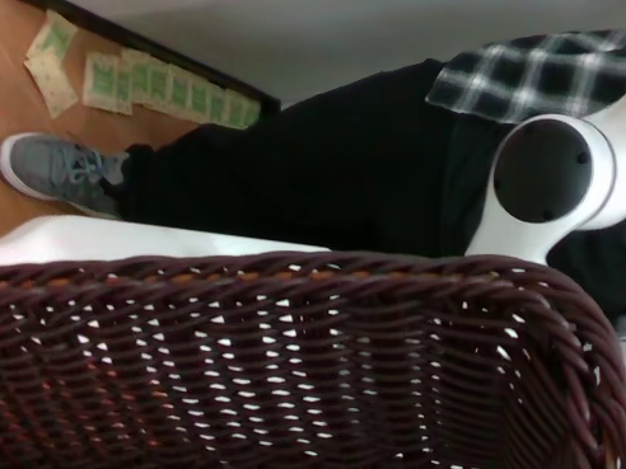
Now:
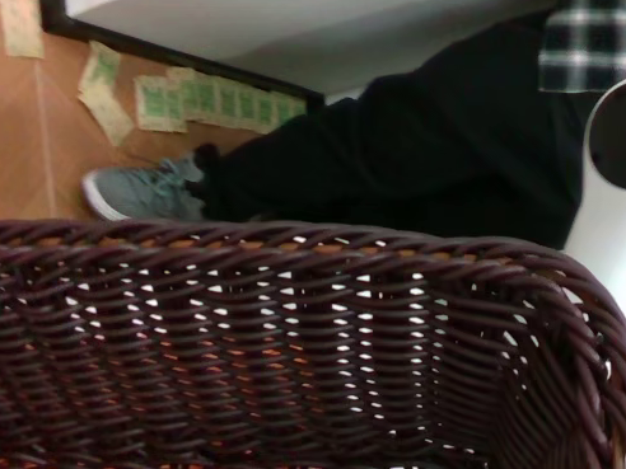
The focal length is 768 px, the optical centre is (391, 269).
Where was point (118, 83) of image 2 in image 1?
[69, 55]
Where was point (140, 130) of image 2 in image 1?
[83, 105]
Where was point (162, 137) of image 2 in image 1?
[104, 116]
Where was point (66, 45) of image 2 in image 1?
[21, 9]
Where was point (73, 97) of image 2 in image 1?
[18, 61]
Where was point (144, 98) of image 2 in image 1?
[93, 75]
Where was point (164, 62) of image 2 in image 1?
[120, 43]
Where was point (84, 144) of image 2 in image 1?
[22, 110]
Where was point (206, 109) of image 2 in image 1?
[156, 96]
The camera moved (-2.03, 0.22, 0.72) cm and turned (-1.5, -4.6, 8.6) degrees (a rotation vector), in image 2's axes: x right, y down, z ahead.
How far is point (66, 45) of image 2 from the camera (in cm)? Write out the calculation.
In image 1: (21, 9)
Lens distortion: small
Without the rotation = (21, 9) rotated by (1.5, 4.6, -8.6) degrees = (57, 49)
Shift in x = 57 - 66 = -9 px, too small to triangulate
Depth ≈ 134.0 cm
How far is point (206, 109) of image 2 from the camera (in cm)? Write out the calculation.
In image 1: (156, 96)
Lens distortion: small
Without the rotation = (156, 96) rotated by (1.5, 4.6, -8.6) degrees = (197, 111)
Shift in x = 197 - 206 = -9 px, too small to triangulate
Depth ≈ 161.5 cm
